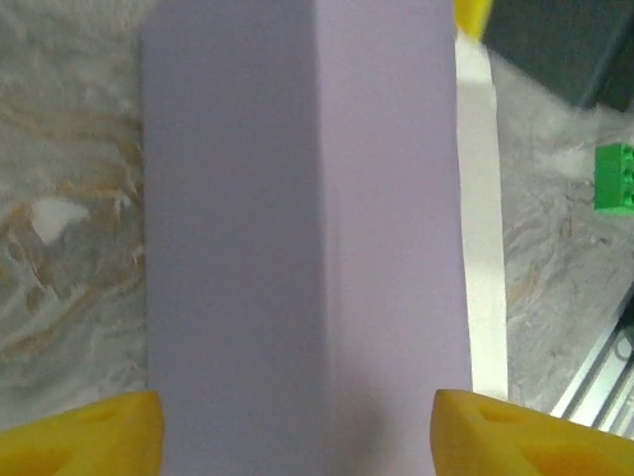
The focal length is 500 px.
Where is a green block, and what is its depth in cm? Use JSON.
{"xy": [621, 165], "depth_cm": 35.5}
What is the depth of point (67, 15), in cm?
21.1
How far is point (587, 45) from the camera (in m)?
0.122
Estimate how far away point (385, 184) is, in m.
0.108
